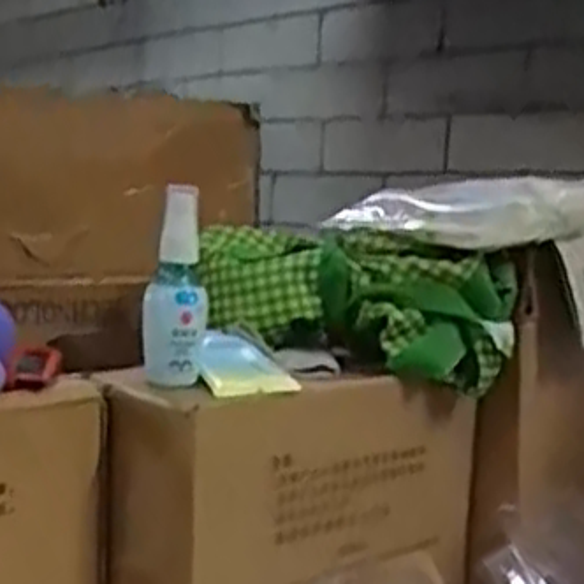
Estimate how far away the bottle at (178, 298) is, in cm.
66.4
